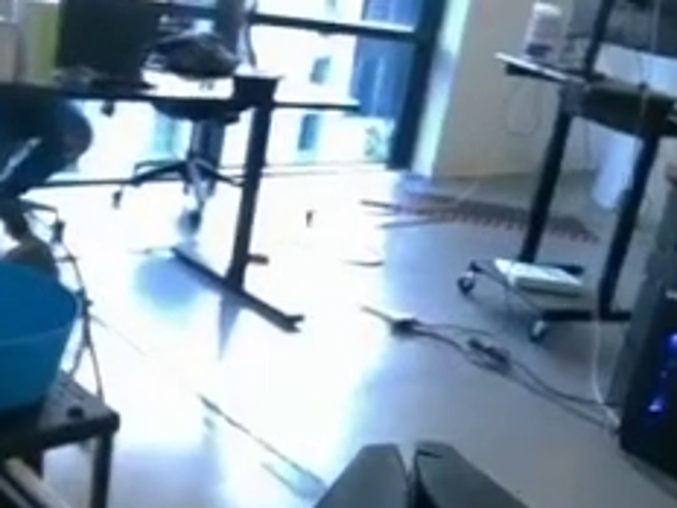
[request] How far back from the lens is the point at (220, 494)? I need it in feet. Round it. Number only.
[reply] 7
[request] If you measured straight from the point at (433, 278) to the point at (322, 48) with a ruler, what would you get? I need it in feet. Round it. Number only.
[reply] 5
[request] What distance separates the point at (322, 48) from the camera? I need it in feet. Round it. Number only.
[reply] 16
[request] From this vantage point, how far off is the point at (433, 278)? I need it in feet. Round it. Number only.
[reply] 13
[request] Checking: how far is the point at (409, 45) from my camera right now? I need it in feet. Round it. Number only.
[reply] 17
[request] Depth estimate for the point at (144, 404), please. I need it in feet. Round it. Number only.
[reply] 8
[request] What's the camera depth reading for the point at (625, 483)? I need it in feet. Round it. Number only.
[reply] 8
